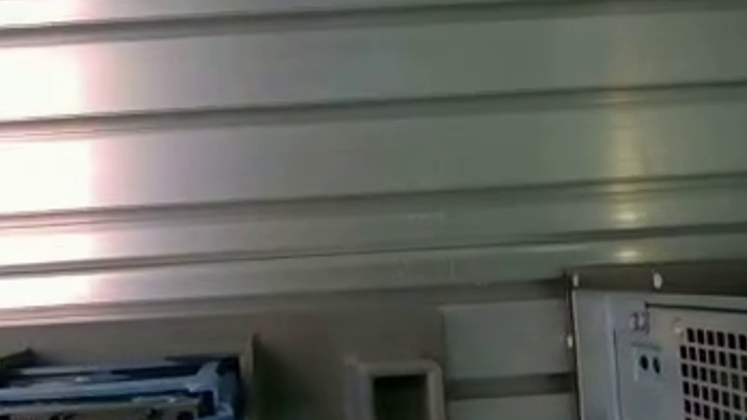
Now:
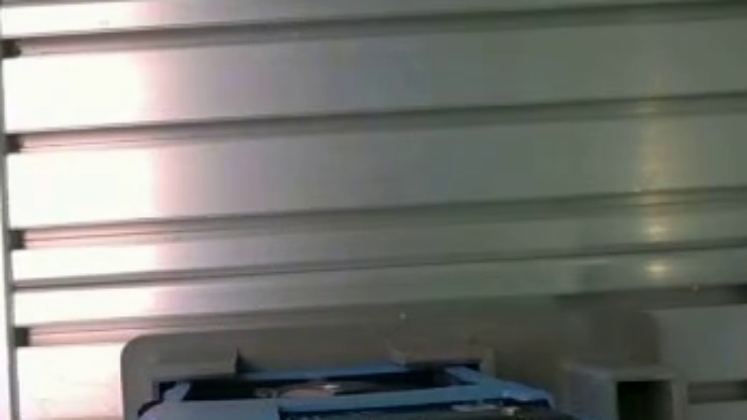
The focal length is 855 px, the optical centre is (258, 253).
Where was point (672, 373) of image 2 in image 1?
[428, 368]
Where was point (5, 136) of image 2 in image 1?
out of view
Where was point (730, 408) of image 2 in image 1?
[516, 402]
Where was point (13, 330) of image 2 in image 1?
out of view
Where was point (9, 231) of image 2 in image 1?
out of view
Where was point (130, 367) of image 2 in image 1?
out of view
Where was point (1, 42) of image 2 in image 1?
out of view
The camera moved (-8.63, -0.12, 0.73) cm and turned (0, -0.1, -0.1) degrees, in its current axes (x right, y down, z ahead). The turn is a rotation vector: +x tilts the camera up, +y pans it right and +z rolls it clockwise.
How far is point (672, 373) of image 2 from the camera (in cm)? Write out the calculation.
In image 1: (428, 368)
Lens distortion: small
With the camera's turn undone = (428, 368) rotated by (0, 0.1, 0.1) degrees = (429, 368)
Parallax in x = 429 - 672 = -243 px
Pixels from centre = 429 - 258 = 171 px
Depth = (focal length * move right - pixels from centre * move ahead) / parallax = (855 * (-8.63) - 171 * 0.73) / (-243) = (-7378.65 - 124.83) / (-243) = -7503.48 / (-243) = 30.9 cm
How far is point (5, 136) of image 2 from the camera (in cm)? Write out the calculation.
In image 1: out of view, so can't triangulate
Depth ~ 35.5 cm
